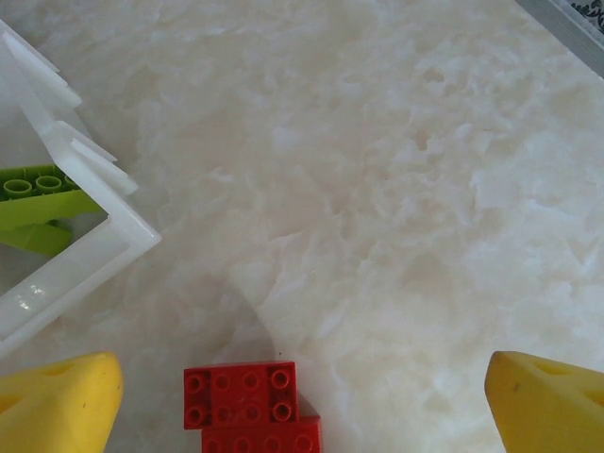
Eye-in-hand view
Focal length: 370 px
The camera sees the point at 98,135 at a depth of 27.6cm.
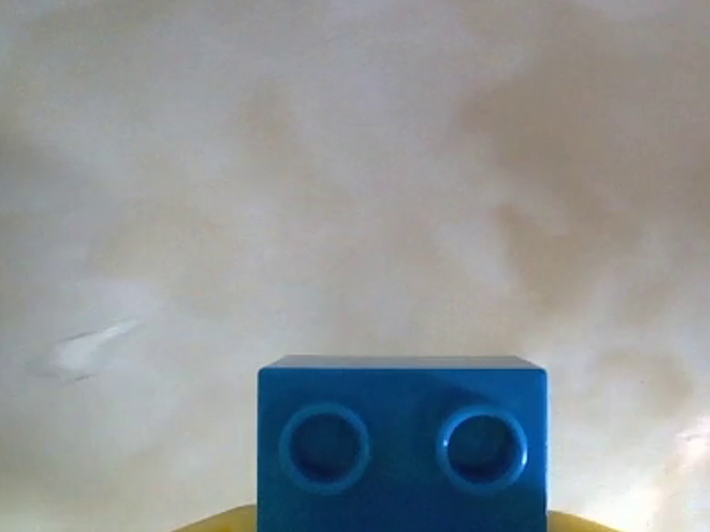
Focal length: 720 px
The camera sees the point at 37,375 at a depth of 12.0cm.
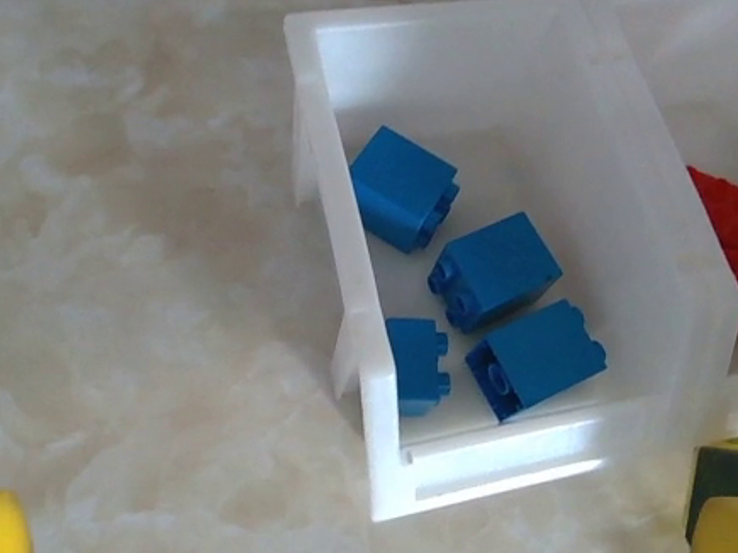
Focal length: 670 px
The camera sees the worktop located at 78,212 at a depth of 29.1cm.
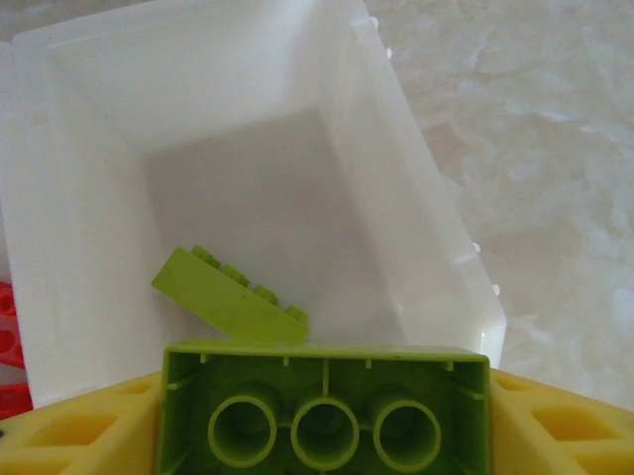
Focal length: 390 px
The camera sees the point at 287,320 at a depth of 15.3cm.
